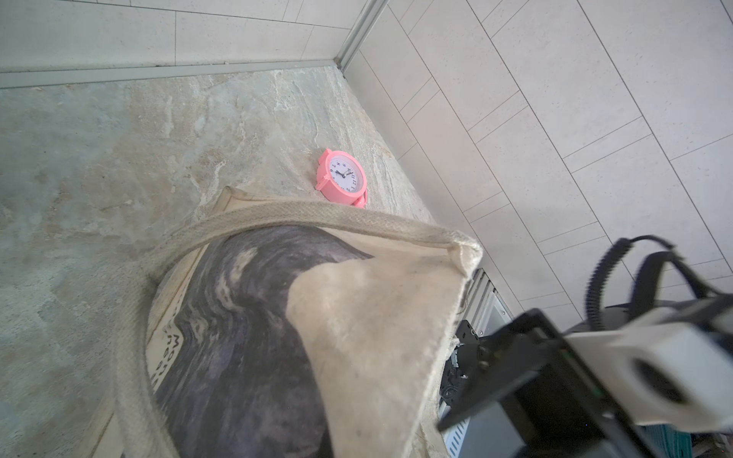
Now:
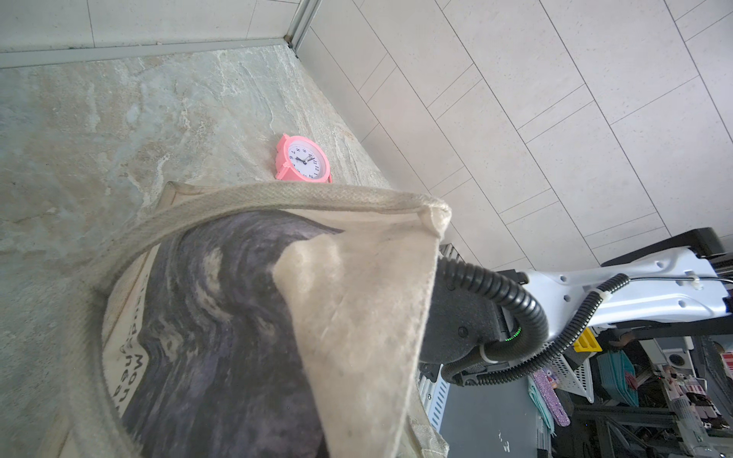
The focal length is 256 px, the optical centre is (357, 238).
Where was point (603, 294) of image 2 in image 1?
moved
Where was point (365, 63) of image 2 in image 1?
[408, 86]
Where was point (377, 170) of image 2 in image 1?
[412, 188]
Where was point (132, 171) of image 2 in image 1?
[194, 173]
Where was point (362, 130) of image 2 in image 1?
[400, 148]
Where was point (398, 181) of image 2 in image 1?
[431, 200]
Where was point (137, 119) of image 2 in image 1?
[203, 128]
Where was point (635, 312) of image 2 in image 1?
moved
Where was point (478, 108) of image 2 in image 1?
[521, 135]
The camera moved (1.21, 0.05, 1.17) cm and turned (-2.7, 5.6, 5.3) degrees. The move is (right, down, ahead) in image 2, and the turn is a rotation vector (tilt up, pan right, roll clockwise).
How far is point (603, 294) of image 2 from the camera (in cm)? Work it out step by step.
Same point in image 1: it moved, so can't triangulate
Depth ≈ 21.9 cm
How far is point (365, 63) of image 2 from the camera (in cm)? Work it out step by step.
Same point in image 1: (408, 86)
Lens distortion: small, but non-square pixels can throw off triangulation
Depth ≈ 65.0 cm
